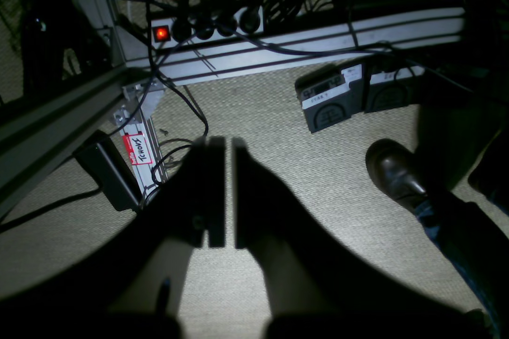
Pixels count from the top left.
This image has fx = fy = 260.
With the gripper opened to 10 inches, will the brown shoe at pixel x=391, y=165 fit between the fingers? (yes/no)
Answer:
yes
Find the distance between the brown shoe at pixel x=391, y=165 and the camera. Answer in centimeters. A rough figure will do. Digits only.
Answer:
63
